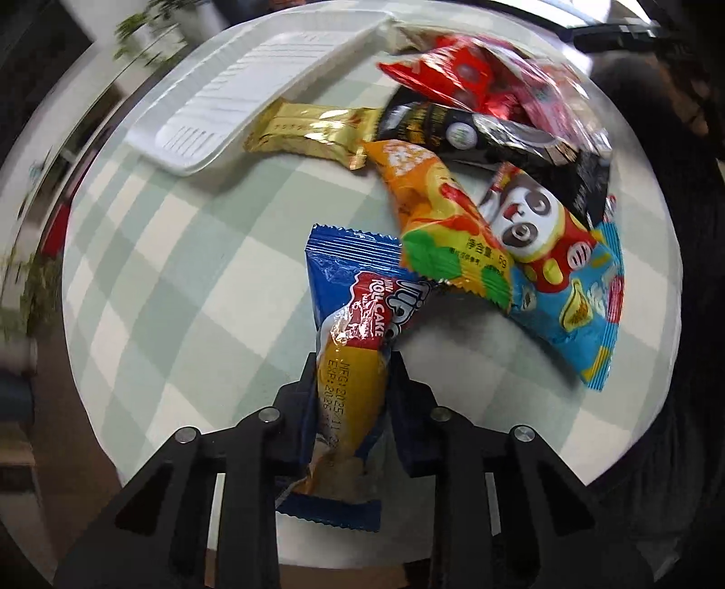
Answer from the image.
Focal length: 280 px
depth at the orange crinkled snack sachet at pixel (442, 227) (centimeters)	8.1
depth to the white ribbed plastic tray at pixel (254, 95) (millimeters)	190
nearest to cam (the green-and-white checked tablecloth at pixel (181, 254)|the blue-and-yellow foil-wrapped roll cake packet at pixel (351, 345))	blue-and-yellow foil-wrapped roll cake packet
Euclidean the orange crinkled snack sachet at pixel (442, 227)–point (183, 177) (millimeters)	196
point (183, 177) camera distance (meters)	0.173
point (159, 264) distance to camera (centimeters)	15.4
